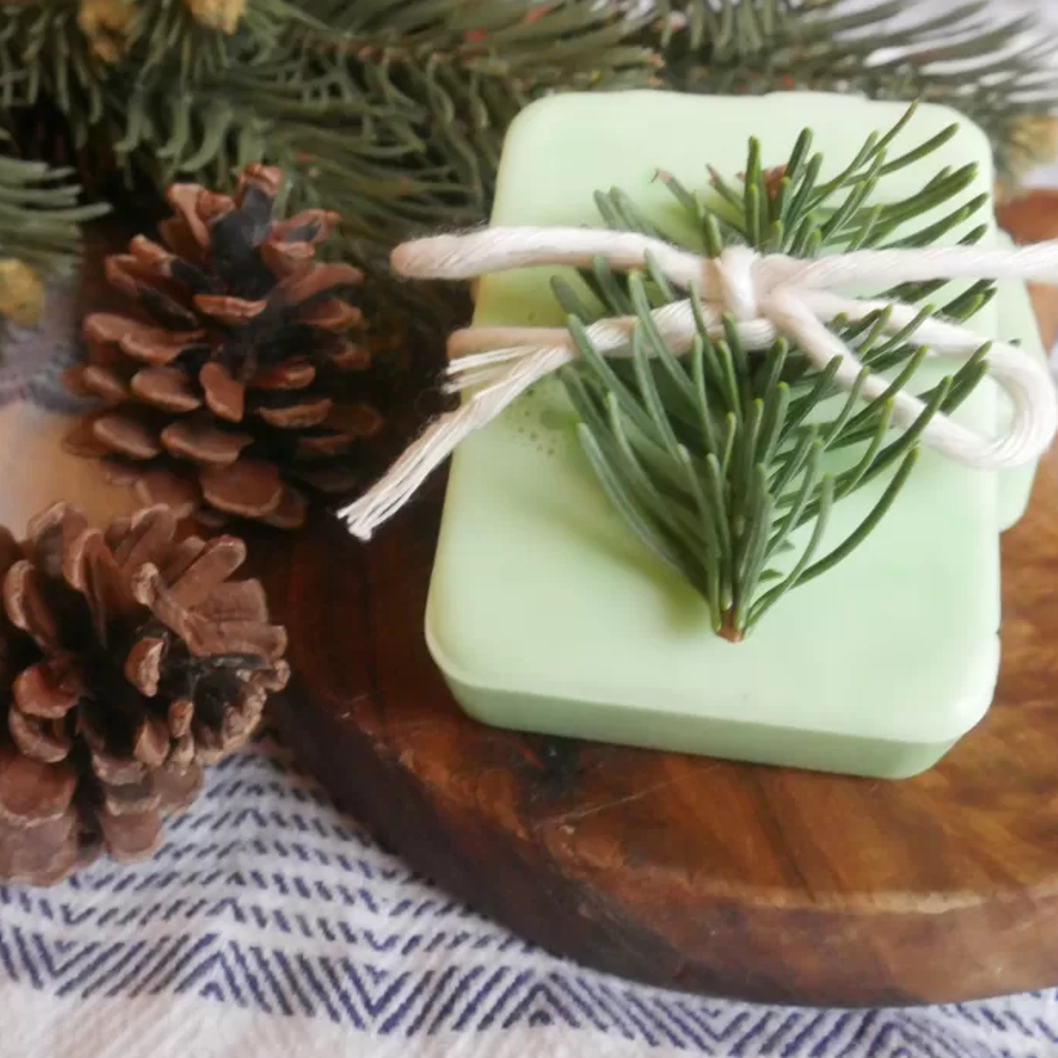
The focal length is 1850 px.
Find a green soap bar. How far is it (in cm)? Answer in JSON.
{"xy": [625, 608], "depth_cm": 21.0}
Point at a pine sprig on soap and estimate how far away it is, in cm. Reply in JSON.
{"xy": [763, 408], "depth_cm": 20.3}
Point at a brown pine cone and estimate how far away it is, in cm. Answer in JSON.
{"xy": [77, 686], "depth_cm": 21.5}
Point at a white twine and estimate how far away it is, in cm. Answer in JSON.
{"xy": [757, 322], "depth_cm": 21.2}
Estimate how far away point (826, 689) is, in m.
0.205
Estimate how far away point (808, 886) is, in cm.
20.6
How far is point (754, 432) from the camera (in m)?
0.203
